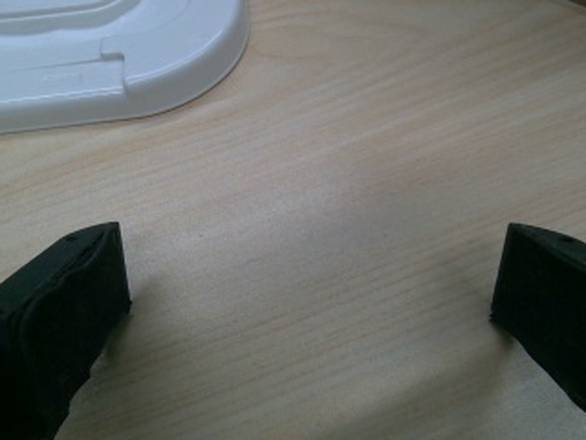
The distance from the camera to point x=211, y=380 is 3.7 in.
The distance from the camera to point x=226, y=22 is 5.1 in.
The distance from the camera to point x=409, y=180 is 4.7 in.
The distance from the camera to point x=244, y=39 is 5.5 in.
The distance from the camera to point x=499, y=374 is 3.8 in.
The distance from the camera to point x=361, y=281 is 4.2 in.
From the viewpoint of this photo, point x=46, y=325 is 2.4 in away.
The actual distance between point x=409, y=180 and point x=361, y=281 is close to 1.4 in.
